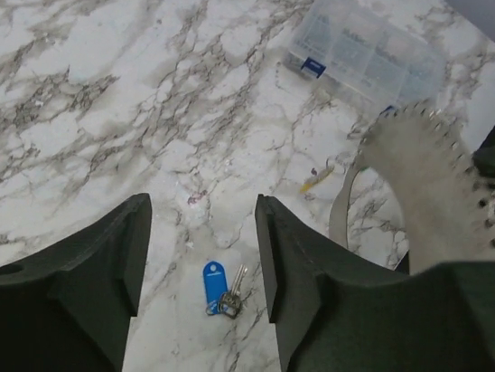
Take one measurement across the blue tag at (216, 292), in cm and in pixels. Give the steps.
Real span ≈ 4.8 cm
Edge pixels: (212, 262), (219, 313)
Span in the image = √((219 - 212)² + (313 - 262)²) = 51 px
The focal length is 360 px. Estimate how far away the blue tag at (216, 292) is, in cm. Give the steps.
Depth = focal length · real span / span in the image = 360 · 4.8 / 51 = 33.9 cm
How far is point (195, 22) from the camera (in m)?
0.48
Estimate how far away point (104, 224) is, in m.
0.11
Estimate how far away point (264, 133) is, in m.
0.43
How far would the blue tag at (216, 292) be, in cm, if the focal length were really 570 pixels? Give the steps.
Depth = focal length · real span / span in the image = 570 · 4.8 / 51 = 53.6 cm
